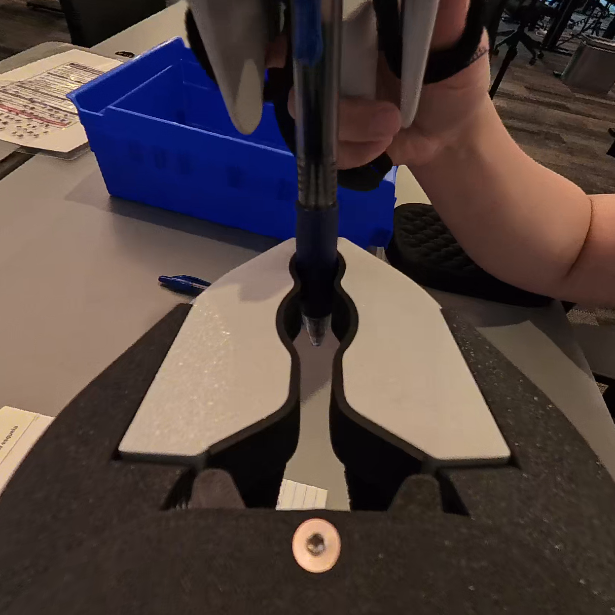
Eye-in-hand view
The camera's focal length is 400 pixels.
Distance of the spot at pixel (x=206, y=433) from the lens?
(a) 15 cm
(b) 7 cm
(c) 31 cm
(b)
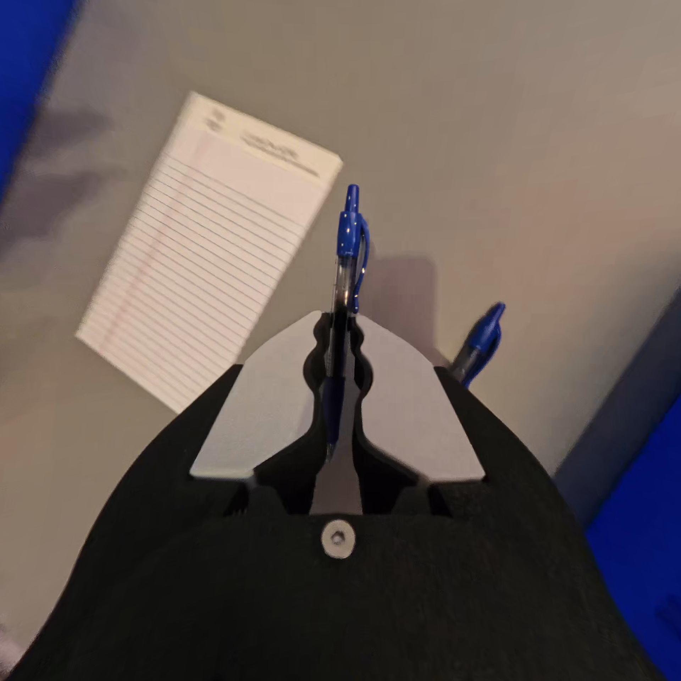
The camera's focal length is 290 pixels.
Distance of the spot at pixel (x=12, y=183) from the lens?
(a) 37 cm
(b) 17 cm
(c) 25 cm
(c)
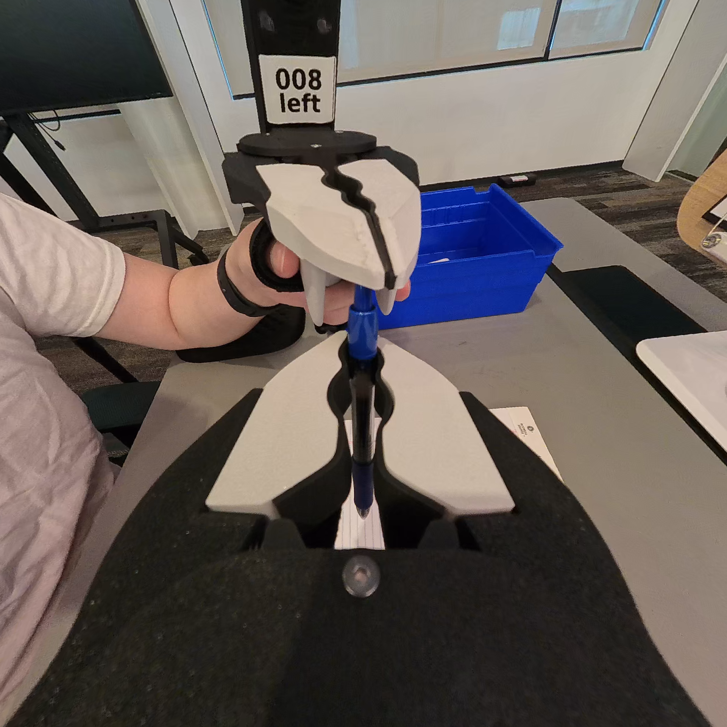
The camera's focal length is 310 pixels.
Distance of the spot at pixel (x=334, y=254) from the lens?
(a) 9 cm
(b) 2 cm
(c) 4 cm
(a)
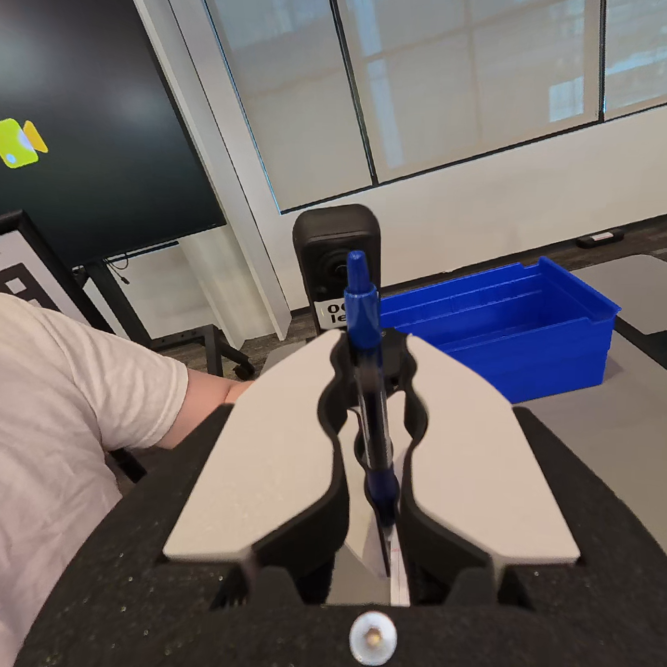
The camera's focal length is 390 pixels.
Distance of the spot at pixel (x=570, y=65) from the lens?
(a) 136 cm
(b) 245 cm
(b)
